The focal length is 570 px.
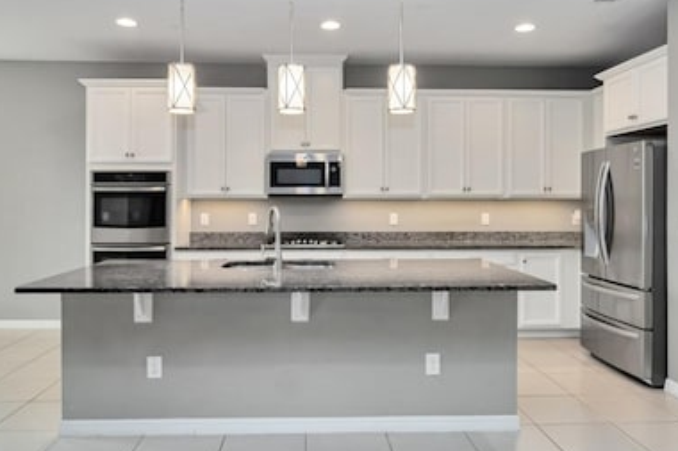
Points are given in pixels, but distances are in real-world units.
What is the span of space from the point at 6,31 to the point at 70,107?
1113mm

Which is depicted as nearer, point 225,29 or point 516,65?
point 225,29

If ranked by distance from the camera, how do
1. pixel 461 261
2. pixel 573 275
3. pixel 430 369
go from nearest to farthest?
1. pixel 430 369
2. pixel 461 261
3. pixel 573 275

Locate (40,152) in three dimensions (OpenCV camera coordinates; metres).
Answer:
(-3.07, -0.75, 5.78)

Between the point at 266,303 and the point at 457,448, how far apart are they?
4.20ft

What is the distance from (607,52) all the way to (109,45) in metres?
4.71

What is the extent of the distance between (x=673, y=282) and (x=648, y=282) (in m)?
0.16

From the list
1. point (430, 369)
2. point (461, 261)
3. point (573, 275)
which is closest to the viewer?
point (430, 369)

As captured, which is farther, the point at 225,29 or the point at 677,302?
the point at 225,29

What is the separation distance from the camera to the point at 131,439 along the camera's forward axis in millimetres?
3094

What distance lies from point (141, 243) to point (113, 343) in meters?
2.17

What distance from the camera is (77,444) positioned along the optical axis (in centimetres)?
301

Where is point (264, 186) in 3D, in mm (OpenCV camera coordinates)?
(-718, -379, 5455)

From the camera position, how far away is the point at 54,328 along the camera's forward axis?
18.7 feet

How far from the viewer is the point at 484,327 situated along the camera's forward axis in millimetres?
3272

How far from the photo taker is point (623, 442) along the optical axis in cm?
306

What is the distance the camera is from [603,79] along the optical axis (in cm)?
494

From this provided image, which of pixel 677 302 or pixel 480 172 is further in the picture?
pixel 480 172

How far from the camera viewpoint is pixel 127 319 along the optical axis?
3.17 m

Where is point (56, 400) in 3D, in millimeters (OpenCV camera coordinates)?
(-1856, 1145, 3690)

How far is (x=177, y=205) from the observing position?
5.34 m

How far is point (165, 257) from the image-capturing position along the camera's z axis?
522 cm

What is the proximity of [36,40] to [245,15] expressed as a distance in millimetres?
2098
